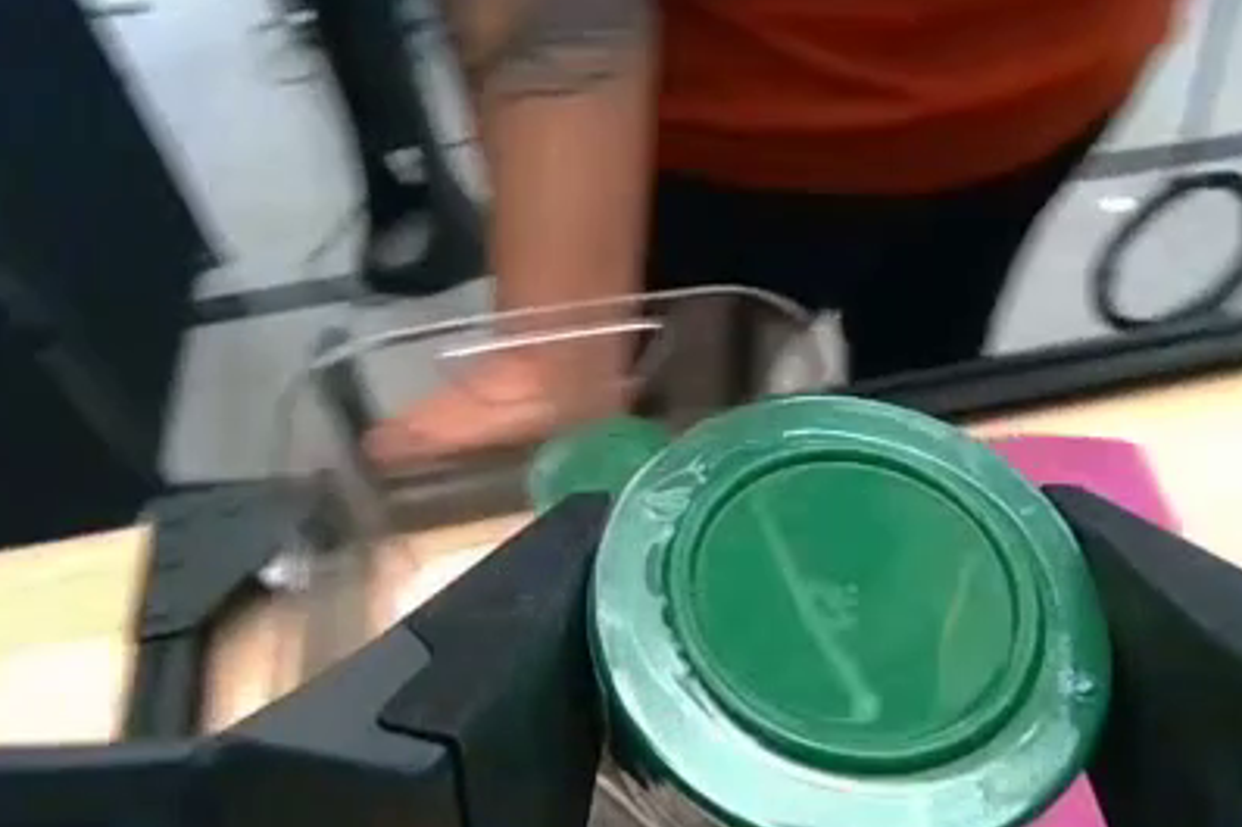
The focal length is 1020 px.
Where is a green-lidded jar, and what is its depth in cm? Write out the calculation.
Location: (850, 647)
Opposite edges: (597, 655), (1106, 655)
Size in the image = 1106 - 597 = 509 px
Real size ≈ 4.2 cm
Distance from the camera = focal length * real size / size in the image = 1020 * 4.2 / 509 = 8.4 cm
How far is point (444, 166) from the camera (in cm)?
169.9
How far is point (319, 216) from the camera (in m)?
1.904
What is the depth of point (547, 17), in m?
0.387
